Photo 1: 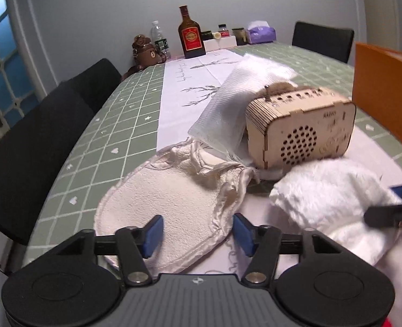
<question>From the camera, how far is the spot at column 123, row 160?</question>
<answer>279 mm</answer>
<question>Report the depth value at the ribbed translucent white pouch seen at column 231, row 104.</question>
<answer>218 mm</answer>
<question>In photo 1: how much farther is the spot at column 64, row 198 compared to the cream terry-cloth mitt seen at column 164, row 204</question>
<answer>60 mm</answer>
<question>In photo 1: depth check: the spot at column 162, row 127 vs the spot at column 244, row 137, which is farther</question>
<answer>the spot at column 162, row 127</answer>
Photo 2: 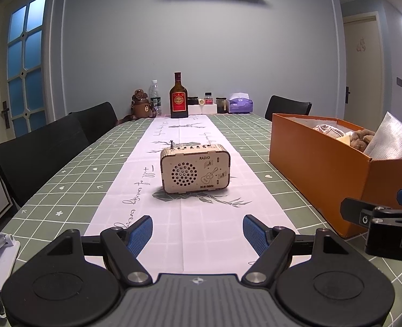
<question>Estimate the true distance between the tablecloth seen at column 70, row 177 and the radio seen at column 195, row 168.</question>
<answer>321 mm</answer>
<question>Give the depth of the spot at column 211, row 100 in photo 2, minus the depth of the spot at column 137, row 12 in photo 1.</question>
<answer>421 mm</answer>
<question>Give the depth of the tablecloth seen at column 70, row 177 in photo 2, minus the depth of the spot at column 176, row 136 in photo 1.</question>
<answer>117 mm</answer>
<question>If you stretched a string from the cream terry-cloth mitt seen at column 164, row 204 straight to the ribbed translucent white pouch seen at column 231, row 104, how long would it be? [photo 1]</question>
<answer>129 mm</answer>
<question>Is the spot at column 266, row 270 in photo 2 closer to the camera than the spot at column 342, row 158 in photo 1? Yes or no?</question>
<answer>yes</answer>
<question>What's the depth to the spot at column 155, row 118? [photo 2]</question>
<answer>1135 mm</answer>
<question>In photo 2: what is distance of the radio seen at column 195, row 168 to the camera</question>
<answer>332 mm</answer>
